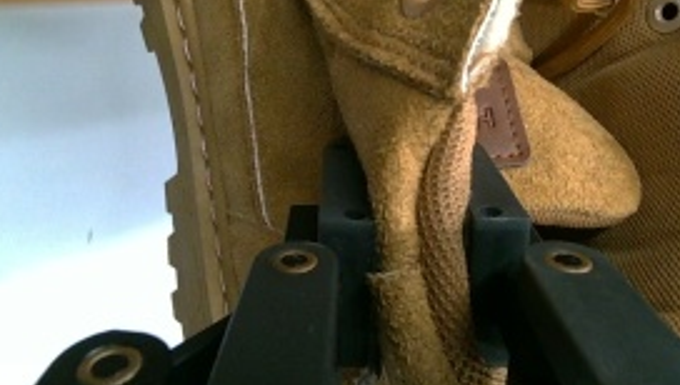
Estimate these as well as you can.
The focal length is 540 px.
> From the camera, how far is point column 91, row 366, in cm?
6.1 centimeters
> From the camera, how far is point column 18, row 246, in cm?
33.3 centimeters
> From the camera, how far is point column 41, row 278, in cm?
34.0 centimeters
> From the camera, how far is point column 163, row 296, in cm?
38.4 centimeters
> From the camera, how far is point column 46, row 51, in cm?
34.4 centimeters
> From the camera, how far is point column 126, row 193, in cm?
37.1 centimeters
